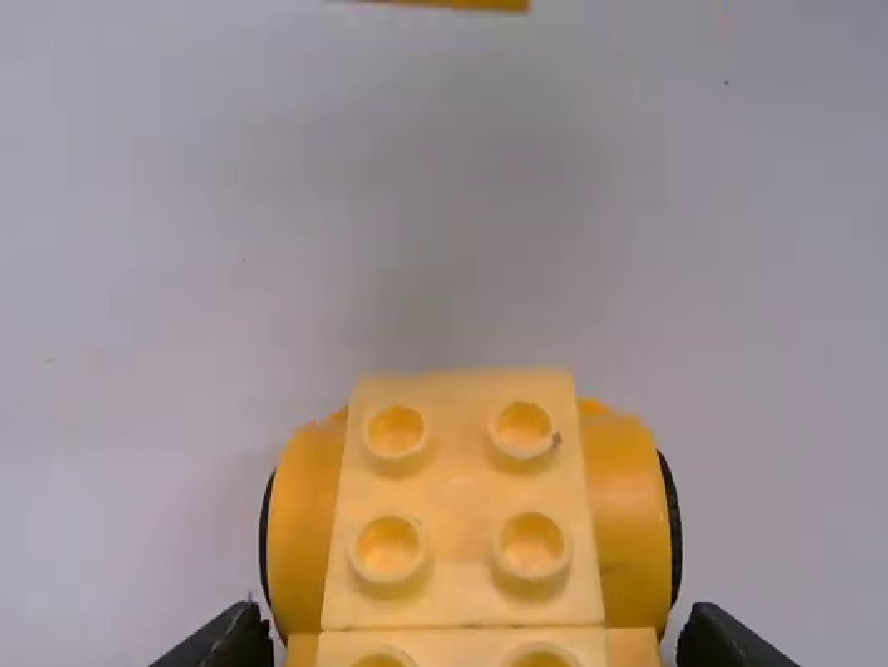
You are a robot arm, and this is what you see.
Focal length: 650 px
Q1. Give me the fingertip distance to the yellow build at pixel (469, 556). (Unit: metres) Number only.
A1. 0.024

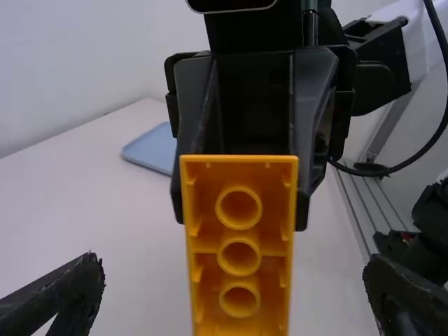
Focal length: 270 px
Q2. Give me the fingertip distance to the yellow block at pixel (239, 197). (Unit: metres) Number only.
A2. 0.032

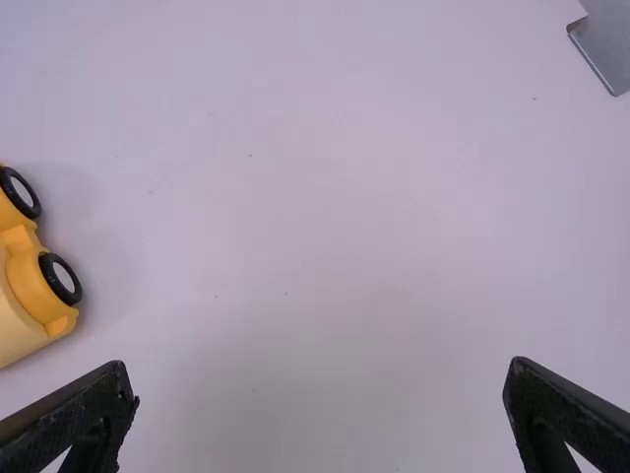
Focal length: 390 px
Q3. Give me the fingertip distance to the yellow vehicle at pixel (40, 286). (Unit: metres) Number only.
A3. 0.133

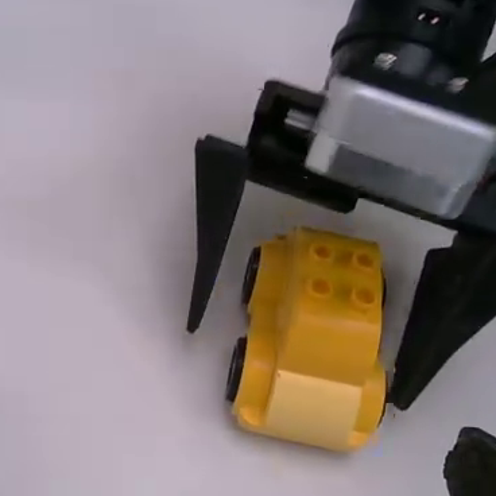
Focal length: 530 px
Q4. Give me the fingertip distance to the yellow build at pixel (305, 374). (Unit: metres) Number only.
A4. 0.108

